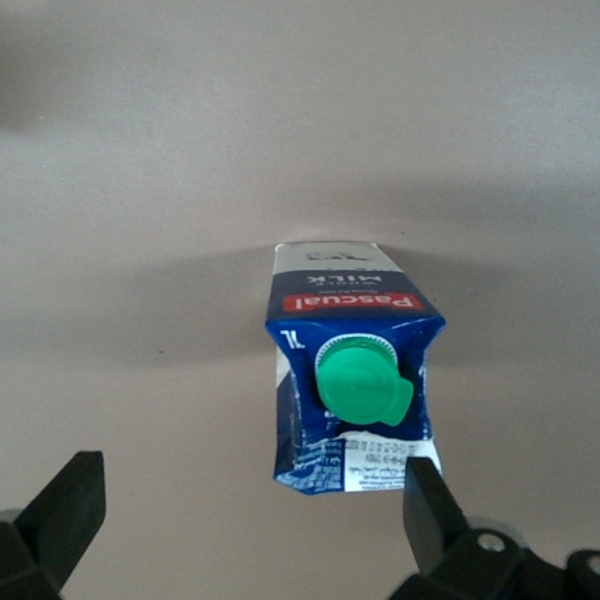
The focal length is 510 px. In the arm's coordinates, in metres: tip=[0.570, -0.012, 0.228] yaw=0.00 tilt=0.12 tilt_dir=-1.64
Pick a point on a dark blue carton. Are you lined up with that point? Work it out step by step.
Dark blue carton: pixel (349, 351)
Where the gripper would land: (275, 309)
Offset right in the picture ~ 0.034 m
Offset up in the picture ~ 0.033 m (measured in the arm's xy plane; from this camera angle, the point appears below the landing spot)
Picture right, in the arm's axes = (cos(yaw), sin(yaw)) = (cos(0.00), sin(0.00)) = (1.000, 0.000)
Picture up, in the arm's axes = (-sin(yaw), cos(yaw)) = (0.000, 1.000)
Move = offset right * picture right + offset up * picture up = 0.034 * (1.000, 0.000) + 0.033 * (0.000, 1.000) = (0.034, 0.033) m
Goal = tip + move = (0.570, -0.012) + (0.034, 0.033) = (0.604, 0.021) m
Distance to move = sqrt(0.034**2 + 0.033**2) = 0.047 m
Lined up (within 0.02 m)? 0.047 >= 0.02, so no
